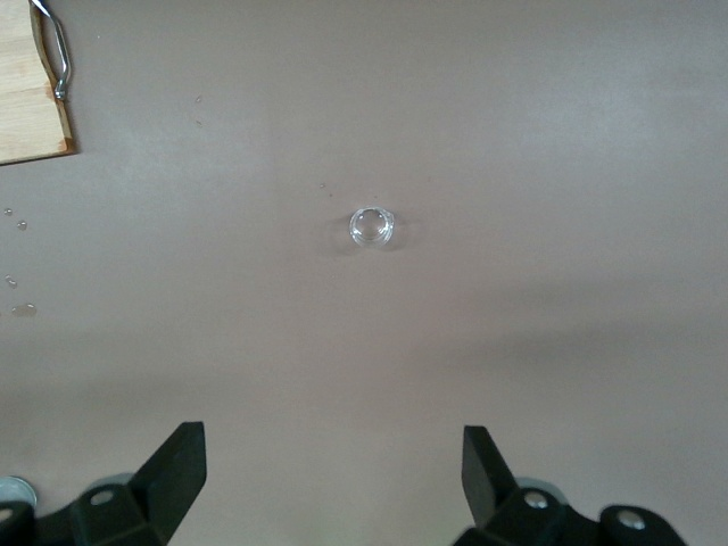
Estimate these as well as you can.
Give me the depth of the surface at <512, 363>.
That's 587 millimeters.
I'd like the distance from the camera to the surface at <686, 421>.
It's roughly 602 millimeters from the lens.
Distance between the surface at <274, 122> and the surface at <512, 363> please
I'd say 435 millimeters.
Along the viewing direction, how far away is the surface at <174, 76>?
Its depth is about 522 millimeters.
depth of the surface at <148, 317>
It's roughly 574 millimeters from the lens.
